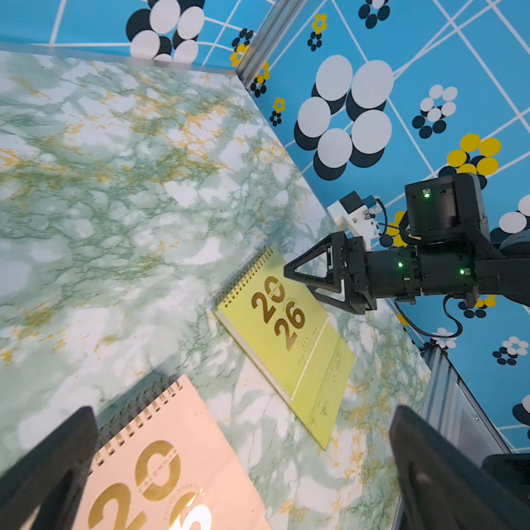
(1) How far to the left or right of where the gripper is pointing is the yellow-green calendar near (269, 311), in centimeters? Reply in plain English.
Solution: Lining my fingers up with the yellow-green calendar takes a sideways move of 4.3 cm right.
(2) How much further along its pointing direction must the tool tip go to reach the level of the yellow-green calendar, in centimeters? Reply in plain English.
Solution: The yellow-green calendar lies ahead of the gripper tips, along the gripper axis, by 26.0 cm.
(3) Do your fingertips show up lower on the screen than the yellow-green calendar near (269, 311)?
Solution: Yes.
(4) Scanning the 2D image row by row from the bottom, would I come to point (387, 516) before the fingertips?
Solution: Yes.
